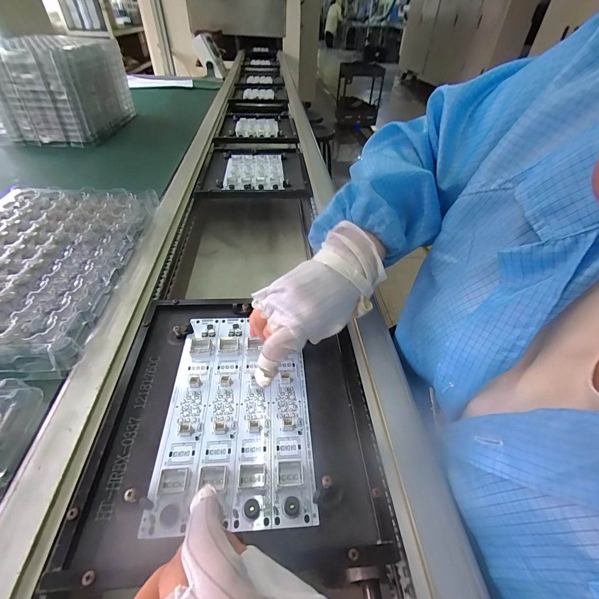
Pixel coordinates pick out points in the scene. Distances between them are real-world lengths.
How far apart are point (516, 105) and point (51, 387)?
0.473 m

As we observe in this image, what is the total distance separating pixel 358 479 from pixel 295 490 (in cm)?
5.2

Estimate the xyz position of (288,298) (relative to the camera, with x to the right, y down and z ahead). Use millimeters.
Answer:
(-10, -1, 275)

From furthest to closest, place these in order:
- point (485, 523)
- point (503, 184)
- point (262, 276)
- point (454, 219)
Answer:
point (262, 276)
point (454, 219)
point (503, 184)
point (485, 523)

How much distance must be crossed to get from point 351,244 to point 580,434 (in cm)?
20.5

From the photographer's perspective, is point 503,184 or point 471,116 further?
point 471,116

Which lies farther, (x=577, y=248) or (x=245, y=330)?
(x=245, y=330)

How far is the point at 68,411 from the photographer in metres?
0.274

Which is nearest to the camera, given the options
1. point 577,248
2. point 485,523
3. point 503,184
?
point 577,248

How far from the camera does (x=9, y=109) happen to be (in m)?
0.661

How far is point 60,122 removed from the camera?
2.231 feet

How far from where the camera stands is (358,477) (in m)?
0.254

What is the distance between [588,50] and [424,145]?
144mm

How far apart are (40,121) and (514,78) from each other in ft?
2.949

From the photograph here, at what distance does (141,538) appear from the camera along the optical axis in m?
0.219

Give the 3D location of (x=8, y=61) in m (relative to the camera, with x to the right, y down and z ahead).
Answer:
(-0.580, -0.475, 0.604)

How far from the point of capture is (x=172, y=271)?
46.3 cm

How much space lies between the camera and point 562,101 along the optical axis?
7.82 inches

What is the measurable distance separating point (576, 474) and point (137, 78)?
172.4 cm

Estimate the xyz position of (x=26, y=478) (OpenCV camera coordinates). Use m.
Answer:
(-0.207, 0.136, 0.234)

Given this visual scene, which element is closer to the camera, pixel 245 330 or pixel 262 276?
pixel 245 330

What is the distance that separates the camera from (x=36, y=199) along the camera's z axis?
1.519ft

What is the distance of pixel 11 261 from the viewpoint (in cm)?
36.3
